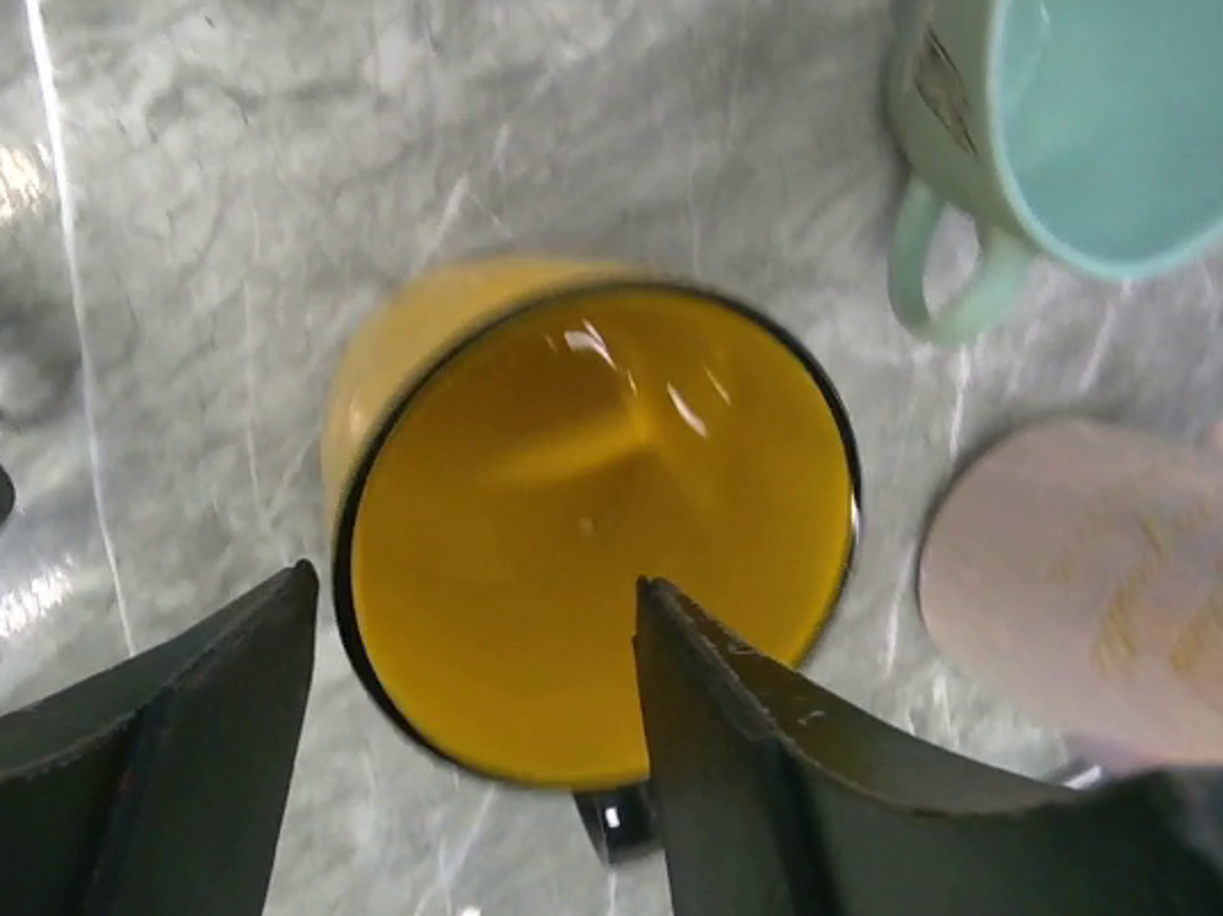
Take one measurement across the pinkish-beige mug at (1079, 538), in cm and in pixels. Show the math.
Actual size ≈ 8.7 cm
Endpoints: (1079, 420), (1079, 739)
Apparent size = 739 − 420 = 319 px
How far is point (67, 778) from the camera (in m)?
0.068
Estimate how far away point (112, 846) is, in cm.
7.5
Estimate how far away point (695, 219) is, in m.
0.217
